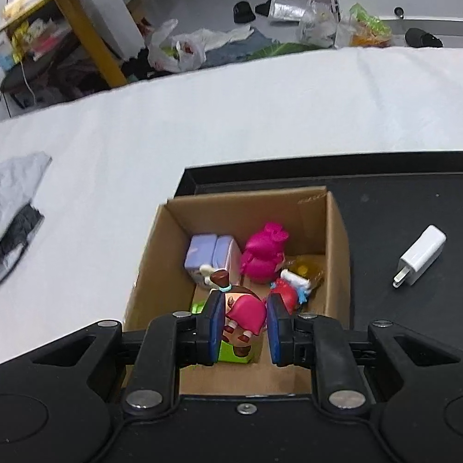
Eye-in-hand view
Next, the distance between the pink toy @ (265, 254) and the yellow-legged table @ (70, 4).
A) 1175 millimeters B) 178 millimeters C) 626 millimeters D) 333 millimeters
A
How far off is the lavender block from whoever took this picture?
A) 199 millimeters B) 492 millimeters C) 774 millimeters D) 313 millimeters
D
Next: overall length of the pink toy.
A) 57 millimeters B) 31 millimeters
A
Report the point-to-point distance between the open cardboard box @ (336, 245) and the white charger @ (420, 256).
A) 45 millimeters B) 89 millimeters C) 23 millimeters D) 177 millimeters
B
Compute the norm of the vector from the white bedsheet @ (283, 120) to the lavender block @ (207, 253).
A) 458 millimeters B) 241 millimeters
B
